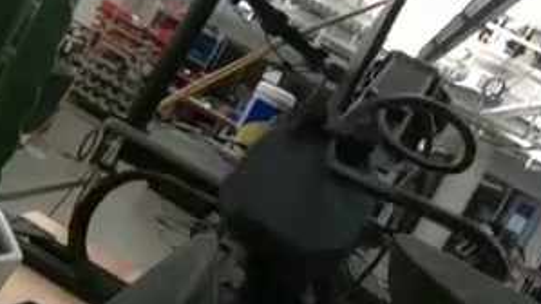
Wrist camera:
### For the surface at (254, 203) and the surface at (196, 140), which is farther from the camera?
surface at (196, 140)

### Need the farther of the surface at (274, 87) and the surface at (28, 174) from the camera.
surface at (28, 174)

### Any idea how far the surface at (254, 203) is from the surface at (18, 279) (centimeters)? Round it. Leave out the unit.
53

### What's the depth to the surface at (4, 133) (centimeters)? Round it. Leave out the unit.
40

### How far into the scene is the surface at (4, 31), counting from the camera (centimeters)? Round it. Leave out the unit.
38

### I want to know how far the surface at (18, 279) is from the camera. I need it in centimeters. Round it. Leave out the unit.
67

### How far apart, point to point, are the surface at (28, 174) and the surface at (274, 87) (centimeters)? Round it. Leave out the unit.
235

